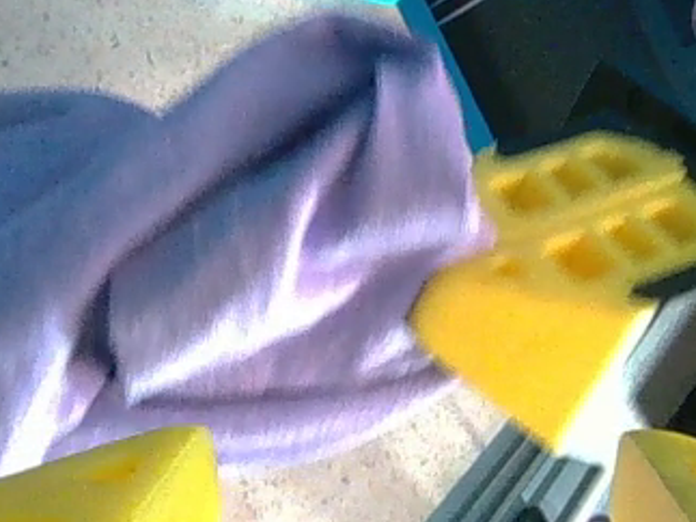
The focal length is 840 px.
How far are the surface at [628, 126] and the surface at [600, 7] from each other? Tell me briefly.
Close to 22.2 in.
Depth-wise, the surface at [345, 518] or the surface at [600, 7]: which comes first? Tell me briefly.
The surface at [345, 518] sits closer.
3 in — is the surface at [628, 126] closer than that to the camera?
Nope.
When you look at this picture and think about how far things are from the camera, which would you say is nearer, the surface at [550, 475] or the surface at [59, 316]? Tell me briefly.
The surface at [59, 316] is the nearer one.
What is the depth value of the surface at [80, 382]? Tell me briefly.
5.8 in or so.
quick q: the surface at [169, 177] under 11 in from the cam?
Yep.
